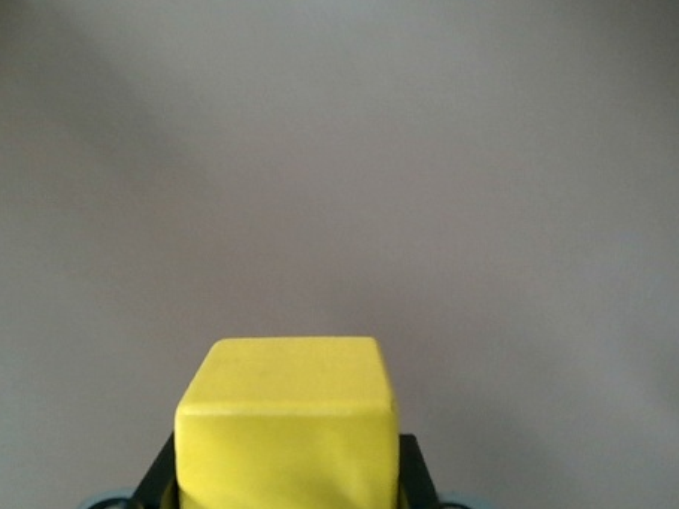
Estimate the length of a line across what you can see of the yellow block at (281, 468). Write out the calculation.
Physical span ≈ 5.0 cm
Edge pixels: (179, 471), (398, 466)
Apparent span = √((398 − 179)² + (471 − 466)²) = 219 px
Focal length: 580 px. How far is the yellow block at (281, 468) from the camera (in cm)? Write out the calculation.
Depth = focal length × physical span ÷ apparent span = 580 × 5.0 ÷ 219 = 13.2 cm
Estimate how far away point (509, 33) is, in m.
0.399
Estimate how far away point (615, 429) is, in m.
0.434
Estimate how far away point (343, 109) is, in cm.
42.3
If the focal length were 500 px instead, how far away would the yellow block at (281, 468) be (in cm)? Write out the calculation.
Depth = focal length × physical span ÷ apparent span = 500 × 5.0 ÷ 219 = 11.4 cm
